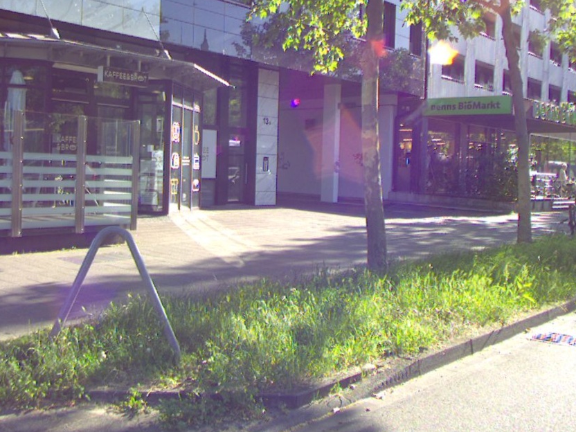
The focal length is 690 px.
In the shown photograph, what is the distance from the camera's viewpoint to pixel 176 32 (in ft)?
55.5

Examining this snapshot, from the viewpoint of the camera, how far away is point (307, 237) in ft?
44.2

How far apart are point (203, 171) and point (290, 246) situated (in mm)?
8477

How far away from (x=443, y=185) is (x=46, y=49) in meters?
18.4

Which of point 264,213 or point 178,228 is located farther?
point 264,213

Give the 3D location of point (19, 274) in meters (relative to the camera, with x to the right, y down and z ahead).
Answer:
(-3.24, 0.70, 7.98)

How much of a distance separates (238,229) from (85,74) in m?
4.71

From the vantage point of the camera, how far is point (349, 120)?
2985 centimetres

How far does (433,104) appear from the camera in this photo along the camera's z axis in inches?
1113

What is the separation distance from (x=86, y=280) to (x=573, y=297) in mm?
5653

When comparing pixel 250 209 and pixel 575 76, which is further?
pixel 575 76

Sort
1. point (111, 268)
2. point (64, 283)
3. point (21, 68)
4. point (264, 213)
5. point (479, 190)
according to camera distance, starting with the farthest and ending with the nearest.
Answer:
point (479, 190) > point (264, 213) > point (21, 68) > point (111, 268) > point (64, 283)

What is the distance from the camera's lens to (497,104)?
2688 cm

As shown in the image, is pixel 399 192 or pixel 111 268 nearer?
pixel 111 268

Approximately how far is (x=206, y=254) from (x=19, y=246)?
9.29 ft

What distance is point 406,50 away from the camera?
26.6 metres

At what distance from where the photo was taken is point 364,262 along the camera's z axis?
8.87 m

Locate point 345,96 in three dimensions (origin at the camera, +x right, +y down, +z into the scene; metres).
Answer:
(2.34, -4.86, 29.69)

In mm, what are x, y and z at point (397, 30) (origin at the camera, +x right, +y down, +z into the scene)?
(3921, -6552, 25915)

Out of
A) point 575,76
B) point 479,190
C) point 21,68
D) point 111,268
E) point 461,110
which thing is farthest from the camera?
point 575,76

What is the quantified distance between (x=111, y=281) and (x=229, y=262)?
7.77 feet

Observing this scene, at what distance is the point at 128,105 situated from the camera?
51.0 feet

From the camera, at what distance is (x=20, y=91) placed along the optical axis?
1266 cm
